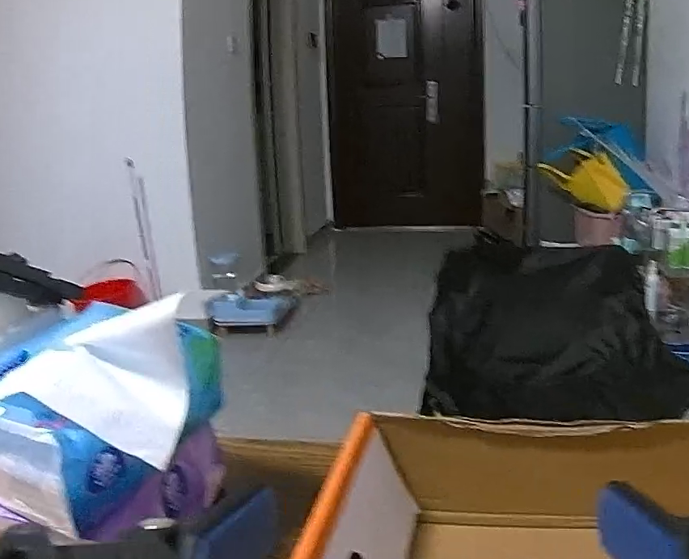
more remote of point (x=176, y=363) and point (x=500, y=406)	Point (x=500, y=406).
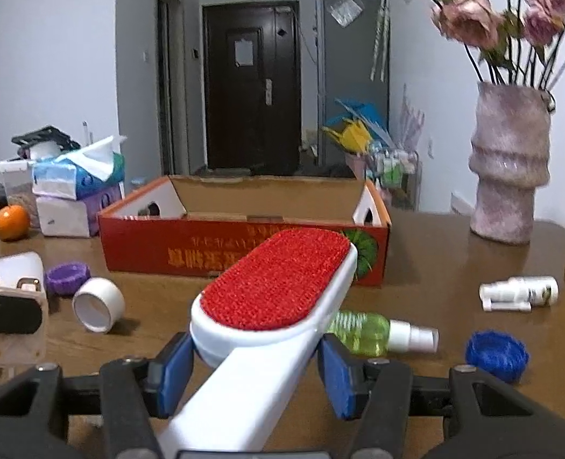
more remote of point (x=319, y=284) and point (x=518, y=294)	Point (x=518, y=294).
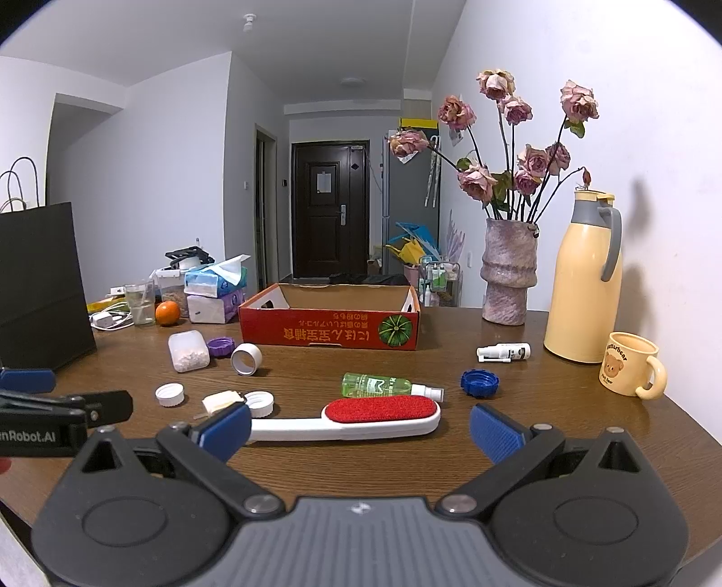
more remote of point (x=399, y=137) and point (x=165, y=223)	Point (x=165, y=223).
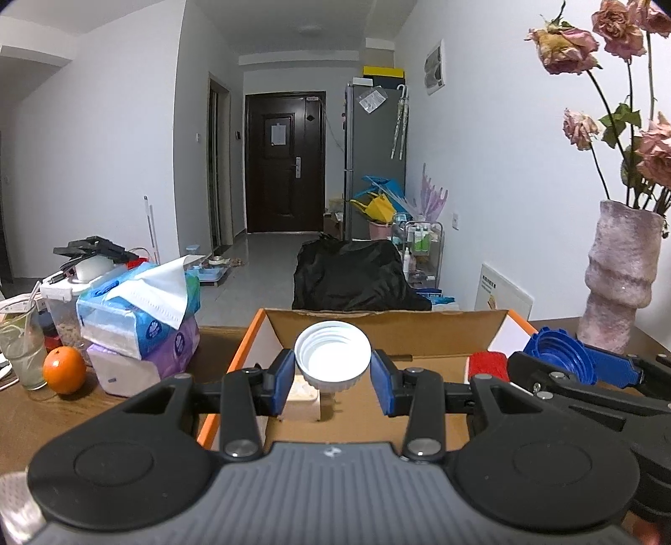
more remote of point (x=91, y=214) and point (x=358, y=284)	Point (x=91, y=214).
